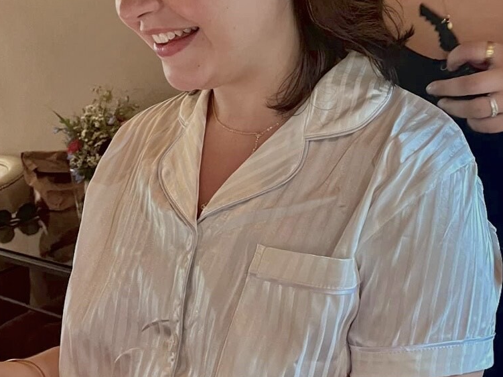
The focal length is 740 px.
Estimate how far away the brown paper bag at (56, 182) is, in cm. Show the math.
Edges: (45, 151), (79, 213)
True size ≈ 20.5 cm
Size in the image = √((79 - 45)² + (213 - 151)²) = 71 px
Depth = focal length × true size / size in the image = 740 × 20.5 / 71 = 213.7 cm
